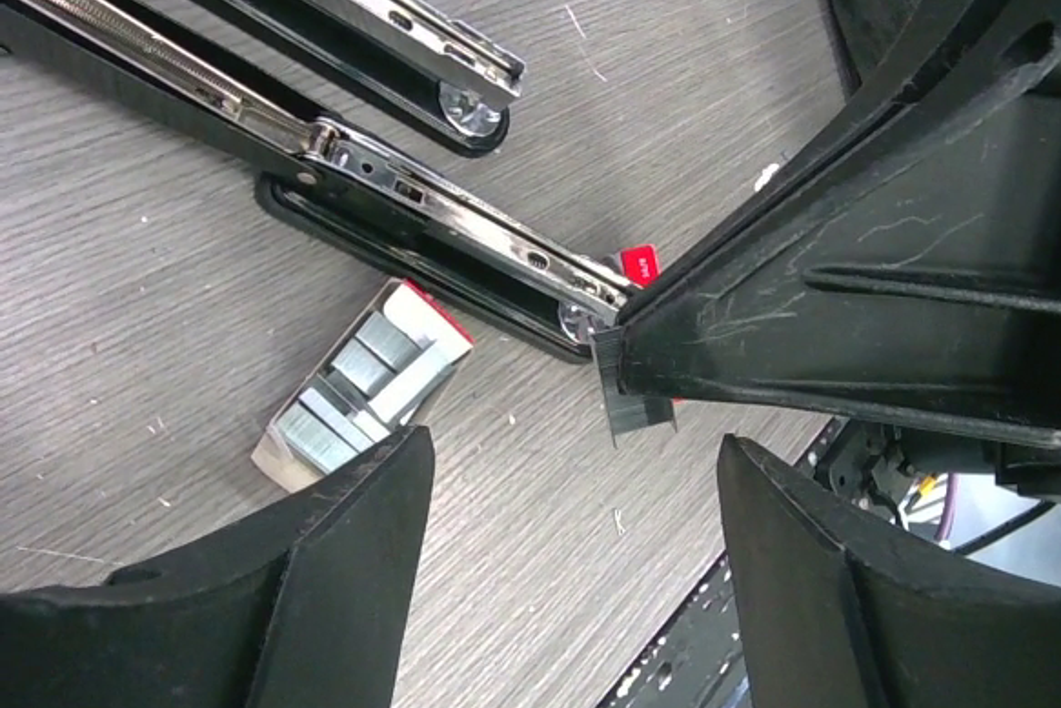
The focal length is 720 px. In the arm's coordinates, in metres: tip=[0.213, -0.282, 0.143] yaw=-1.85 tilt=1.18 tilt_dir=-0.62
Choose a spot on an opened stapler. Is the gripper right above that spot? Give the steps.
Opened stapler: at (428, 215)
Going straight down, the gripper lands at: (340, 460)
Offset right in the image ~ 0.010 m
Offset up in the image ~ 0.081 m
Image right, in the arm's axes = (cos(yaw), sin(yaw)) = (cos(-1.85), sin(-1.85)) = (-0.276, -0.961)
Image up, in the arm's axes = (-sin(yaw), cos(yaw)) = (0.961, -0.276)
Move = offset right * image right + offset up * image up = 0.010 * (-0.276, -0.961) + 0.081 * (0.961, -0.276) = (0.075, -0.032) m
Goal = tip + move = (0.213, -0.282) + (0.075, -0.032) = (0.288, -0.314) m
Distance to move = sqrt(0.075**2 + (-0.032)**2) = 0.082 m
Lined up (within 0.02 m)? 0.082 >= 0.02, so no
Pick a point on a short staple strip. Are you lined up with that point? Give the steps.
Short staple strip: at (632, 408)
Going straight down, the gripper lands at: (340, 460)
Offset right in the image ~ -0.004 m
Offset up in the image ~ 0.005 m
Image right, in the arm's axes = (cos(yaw), sin(yaw)) = (cos(-1.85), sin(-1.85)) = (-0.276, -0.961)
Image up, in the arm's axes = (-sin(yaw), cos(yaw)) = (0.961, -0.276)
Move = offset right * image right + offset up * image up = -0.004 * (-0.276, -0.961) + 0.005 * (0.961, -0.276) = (0.006, 0.002) m
Goal = tip + move = (0.213, -0.282) + (0.006, 0.002) = (0.219, -0.280) m
Distance to move = sqrt(0.006**2 + 0.002**2) = 0.006 m
Lined up (within 0.02 m)? 0.006 < 0.02, so yes
